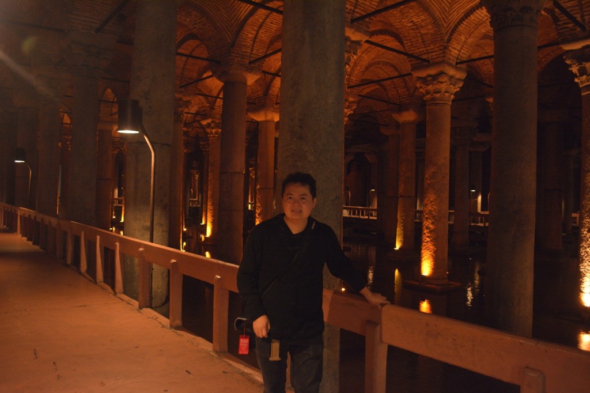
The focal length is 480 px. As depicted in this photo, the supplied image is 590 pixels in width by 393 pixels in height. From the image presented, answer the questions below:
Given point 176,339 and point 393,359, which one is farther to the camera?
point 393,359

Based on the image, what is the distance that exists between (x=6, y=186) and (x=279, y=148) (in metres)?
20.1

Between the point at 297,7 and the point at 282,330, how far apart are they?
2.16 m

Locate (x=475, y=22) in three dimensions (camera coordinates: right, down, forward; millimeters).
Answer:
(4133, -3987, 10977)

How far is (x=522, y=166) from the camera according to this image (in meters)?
6.51

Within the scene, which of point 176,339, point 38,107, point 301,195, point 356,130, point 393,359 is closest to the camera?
point 301,195

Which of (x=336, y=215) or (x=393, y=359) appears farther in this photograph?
(x=393, y=359)

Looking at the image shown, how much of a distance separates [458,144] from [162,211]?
1346 centimetres

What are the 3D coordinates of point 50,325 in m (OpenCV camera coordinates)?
(-2.54, 1.34, 4.97)

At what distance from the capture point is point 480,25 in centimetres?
1107

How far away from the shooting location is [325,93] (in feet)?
10.6

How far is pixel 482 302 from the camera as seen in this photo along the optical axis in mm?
9750

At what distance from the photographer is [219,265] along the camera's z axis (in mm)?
4133

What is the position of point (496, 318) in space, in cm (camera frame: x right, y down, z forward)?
(282, 171, 668)

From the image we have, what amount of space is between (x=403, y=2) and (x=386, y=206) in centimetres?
1105

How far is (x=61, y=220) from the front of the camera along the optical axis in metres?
9.49

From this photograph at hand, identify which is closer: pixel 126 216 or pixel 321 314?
pixel 321 314

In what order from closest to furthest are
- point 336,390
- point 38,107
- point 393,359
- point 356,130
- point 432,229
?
point 336,390
point 393,359
point 432,229
point 38,107
point 356,130

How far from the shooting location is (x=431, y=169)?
10938 mm

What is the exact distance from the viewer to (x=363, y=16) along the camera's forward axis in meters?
9.73

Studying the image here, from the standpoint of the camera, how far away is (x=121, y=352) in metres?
4.16

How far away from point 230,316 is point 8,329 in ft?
12.2

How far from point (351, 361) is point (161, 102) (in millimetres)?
4310
